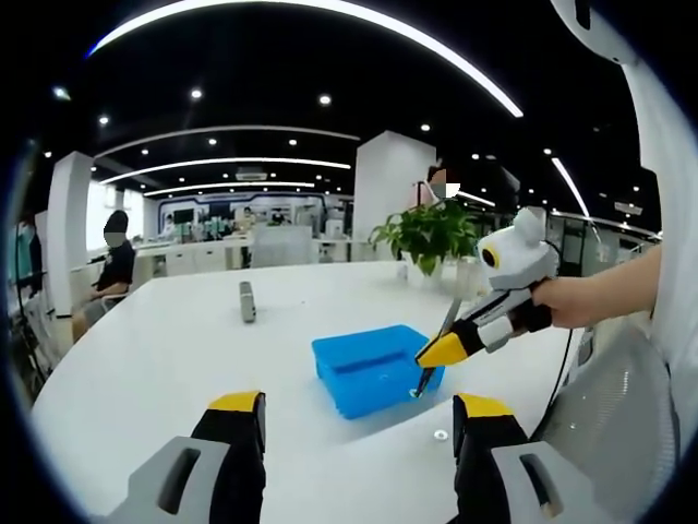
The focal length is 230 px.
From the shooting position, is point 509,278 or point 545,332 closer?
point 509,278

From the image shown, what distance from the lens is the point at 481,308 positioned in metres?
0.24

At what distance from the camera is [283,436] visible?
0.670ft

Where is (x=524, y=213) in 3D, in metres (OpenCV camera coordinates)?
(0.170, -0.074, 0.190)

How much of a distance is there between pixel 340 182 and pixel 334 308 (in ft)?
16.23

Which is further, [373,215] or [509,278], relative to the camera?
[373,215]

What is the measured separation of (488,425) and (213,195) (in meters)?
5.84

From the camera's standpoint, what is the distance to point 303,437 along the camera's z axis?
20.8cm

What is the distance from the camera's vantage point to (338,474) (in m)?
0.16

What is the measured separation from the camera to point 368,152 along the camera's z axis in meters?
3.45

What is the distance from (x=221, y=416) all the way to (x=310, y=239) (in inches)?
70.88

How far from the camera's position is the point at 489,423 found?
2.76 inches

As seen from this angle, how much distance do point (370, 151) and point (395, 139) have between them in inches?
21.51

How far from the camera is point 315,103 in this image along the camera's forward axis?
2337 mm

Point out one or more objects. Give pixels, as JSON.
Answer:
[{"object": "tweezers", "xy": [449, 317]}]

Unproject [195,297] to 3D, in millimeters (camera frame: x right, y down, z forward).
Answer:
(-537, 42, 601)

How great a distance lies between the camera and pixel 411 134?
10.197 ft
